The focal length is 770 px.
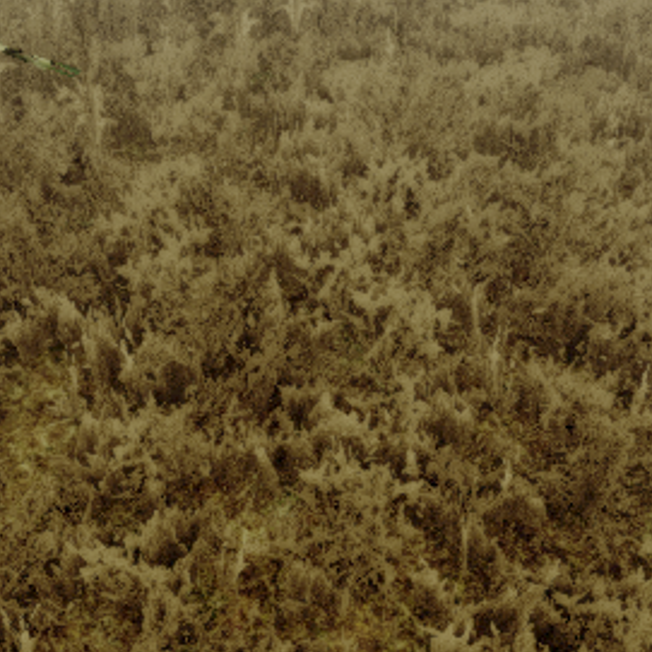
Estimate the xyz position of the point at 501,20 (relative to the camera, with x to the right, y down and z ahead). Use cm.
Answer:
(143, -256, 665)

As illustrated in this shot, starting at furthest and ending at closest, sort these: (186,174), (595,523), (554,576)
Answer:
(186,174), (595,523), (554,576)

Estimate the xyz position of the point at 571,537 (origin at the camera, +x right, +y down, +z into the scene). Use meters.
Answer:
(1.12, 0.98, 3.76)

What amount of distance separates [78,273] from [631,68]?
4.71m

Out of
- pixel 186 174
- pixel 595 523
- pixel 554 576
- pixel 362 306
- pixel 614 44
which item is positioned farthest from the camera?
pixel 614 44

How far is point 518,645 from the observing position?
117 inches

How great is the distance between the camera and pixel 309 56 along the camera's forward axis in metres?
6.28

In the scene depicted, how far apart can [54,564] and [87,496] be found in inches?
13.3

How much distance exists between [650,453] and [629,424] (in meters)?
0.57

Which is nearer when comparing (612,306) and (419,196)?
(612,306)

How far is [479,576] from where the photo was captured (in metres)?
3.58

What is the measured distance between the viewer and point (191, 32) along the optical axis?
22.4 ft

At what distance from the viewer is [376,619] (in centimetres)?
339

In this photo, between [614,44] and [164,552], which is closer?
[164,552]

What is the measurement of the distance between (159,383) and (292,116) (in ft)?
9.23

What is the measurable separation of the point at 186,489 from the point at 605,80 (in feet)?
16.1

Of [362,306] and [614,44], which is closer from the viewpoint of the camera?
[362,306]

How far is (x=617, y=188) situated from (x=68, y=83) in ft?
13.9

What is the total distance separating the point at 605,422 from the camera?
11.6 feet

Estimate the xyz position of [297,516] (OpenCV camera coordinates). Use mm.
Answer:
(-158, 914, 3722)

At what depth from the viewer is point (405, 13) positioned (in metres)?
7.31

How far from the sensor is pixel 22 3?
6653 mm

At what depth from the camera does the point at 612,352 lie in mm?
4414
